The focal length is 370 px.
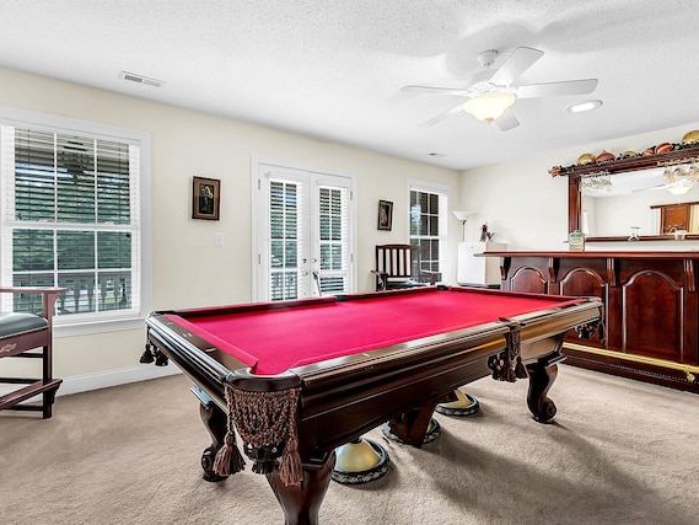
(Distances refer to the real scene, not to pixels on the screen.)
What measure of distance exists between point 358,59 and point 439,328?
196cm

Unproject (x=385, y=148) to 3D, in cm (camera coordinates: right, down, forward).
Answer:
(45, -143, 470)

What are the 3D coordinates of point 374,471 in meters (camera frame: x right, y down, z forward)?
(0.12, 0.99, 1.78)

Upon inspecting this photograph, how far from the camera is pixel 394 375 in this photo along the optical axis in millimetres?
1046

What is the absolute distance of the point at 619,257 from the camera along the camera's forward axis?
3156 millimetres

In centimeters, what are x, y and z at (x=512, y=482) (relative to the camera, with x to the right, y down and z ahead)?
(75, 101, 173)

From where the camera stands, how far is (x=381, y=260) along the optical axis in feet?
15.9

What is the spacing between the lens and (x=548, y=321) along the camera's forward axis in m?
1.68

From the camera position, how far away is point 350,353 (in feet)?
3.45

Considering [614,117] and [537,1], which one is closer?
[537,1]

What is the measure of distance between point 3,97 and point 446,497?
3.71 m

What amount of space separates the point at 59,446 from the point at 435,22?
3147mm

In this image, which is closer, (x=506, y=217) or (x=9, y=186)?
(x=9, y=186)

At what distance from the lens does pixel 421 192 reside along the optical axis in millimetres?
5521

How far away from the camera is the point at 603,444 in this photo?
2063 mm

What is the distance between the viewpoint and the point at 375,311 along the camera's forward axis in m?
1.95

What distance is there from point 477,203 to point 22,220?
5.34 m

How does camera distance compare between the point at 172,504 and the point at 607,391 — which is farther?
the point at 607,391

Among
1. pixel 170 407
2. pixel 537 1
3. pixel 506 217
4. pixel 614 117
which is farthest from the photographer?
pixel 506 217

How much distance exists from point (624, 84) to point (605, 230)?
1.99m

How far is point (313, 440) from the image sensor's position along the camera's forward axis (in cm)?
96

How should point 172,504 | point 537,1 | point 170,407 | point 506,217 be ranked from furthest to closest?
point 506,217 → point 170,407 → point 537,1 → point 172,504

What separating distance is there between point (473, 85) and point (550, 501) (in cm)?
241
